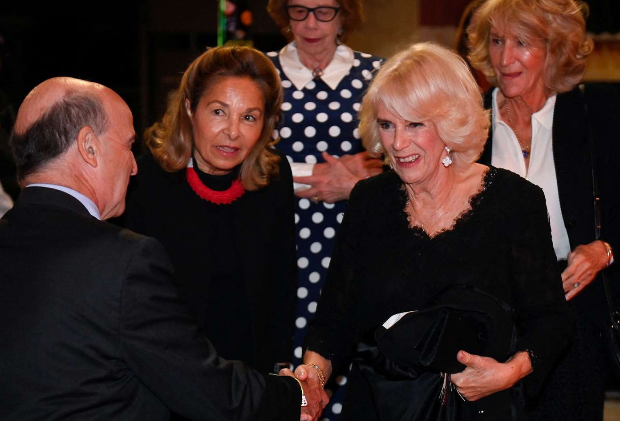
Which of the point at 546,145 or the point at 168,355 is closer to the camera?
the point at 168,355

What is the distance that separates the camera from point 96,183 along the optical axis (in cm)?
213

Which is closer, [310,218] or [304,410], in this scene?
[304,410]

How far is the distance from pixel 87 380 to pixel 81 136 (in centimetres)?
59

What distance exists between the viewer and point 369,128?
2.77 m

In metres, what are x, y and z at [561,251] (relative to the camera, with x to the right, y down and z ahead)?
(0.91, 0.15, 3.07)

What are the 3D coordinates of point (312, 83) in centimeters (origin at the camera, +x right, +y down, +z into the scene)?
(1, -57, 382)

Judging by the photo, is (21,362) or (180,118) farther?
(180,118)

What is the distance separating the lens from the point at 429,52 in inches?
102

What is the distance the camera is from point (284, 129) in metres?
3.78

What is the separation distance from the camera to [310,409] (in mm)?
2575

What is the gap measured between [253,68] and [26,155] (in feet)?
4.03

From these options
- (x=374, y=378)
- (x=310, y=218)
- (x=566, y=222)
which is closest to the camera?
(x=374, y=378)

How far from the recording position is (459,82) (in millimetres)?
2586

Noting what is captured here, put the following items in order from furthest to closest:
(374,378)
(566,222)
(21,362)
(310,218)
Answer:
(310,218), (566,222), (374,378), (21,362)

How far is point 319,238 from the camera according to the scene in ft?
12.4

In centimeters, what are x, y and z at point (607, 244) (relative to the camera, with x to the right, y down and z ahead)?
(105, 12, 300)

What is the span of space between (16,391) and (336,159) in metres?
2.05

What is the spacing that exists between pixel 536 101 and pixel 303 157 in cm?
108

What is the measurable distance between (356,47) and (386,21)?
1.51ft

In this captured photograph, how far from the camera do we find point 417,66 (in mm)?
2575

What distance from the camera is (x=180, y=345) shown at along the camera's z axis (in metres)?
2.08

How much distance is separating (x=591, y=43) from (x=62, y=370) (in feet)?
7.86
